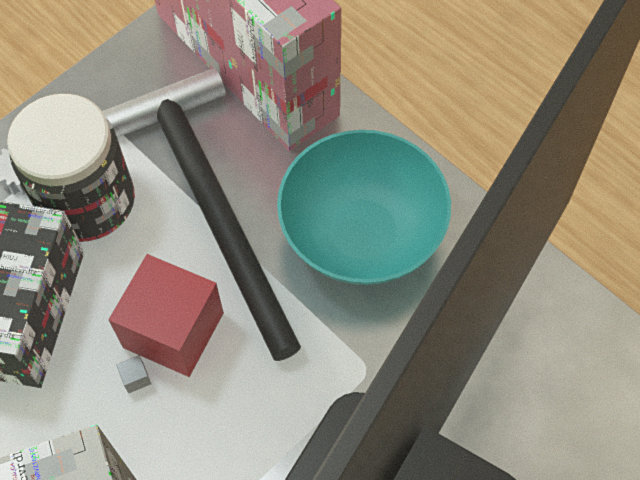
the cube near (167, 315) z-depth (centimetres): 78.2
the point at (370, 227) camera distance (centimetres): 88.0
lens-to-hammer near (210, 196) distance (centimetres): 87.1
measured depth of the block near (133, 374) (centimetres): 80.5
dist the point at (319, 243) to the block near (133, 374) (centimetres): 19.2
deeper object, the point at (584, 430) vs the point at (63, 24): point at (63, 24)
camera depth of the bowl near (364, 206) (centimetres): 89.0
